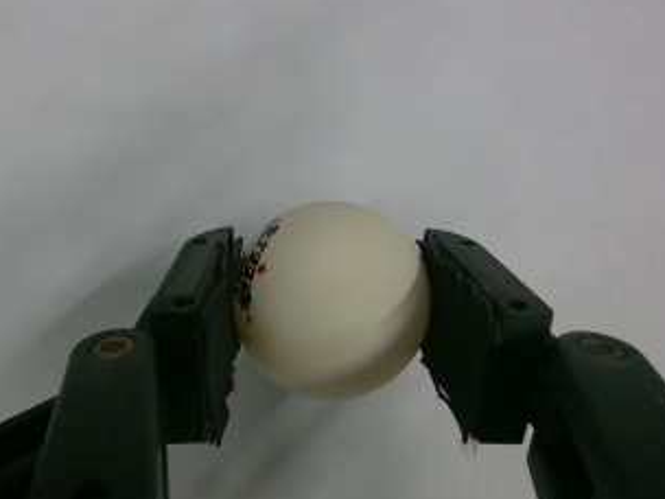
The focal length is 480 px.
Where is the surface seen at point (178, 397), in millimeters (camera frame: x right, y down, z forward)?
(-24, 23, 72)

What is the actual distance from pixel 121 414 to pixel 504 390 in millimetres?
53

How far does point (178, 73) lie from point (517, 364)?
122 mm

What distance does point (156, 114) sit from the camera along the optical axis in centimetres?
13.5

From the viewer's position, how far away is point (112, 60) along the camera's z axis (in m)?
0.136

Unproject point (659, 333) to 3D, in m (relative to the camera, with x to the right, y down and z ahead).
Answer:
(0.096, 0.025, 0.150)

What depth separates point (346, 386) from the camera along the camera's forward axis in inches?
3.34

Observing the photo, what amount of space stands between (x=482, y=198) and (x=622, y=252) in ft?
0.151

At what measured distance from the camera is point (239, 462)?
0.120 metres

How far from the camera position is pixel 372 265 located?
8.0cm

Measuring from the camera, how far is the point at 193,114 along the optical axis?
137 mm

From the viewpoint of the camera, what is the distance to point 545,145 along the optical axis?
0.513 ft

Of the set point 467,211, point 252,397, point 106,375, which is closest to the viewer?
point 106,375

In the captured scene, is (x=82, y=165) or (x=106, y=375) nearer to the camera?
(x=106, y=375)

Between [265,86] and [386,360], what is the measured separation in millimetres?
96

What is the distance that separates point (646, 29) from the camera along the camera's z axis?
0.173 m

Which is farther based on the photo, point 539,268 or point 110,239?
point 539,268

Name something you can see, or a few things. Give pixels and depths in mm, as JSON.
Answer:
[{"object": "white ping-pong ball", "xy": [333, 303], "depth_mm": 75}]
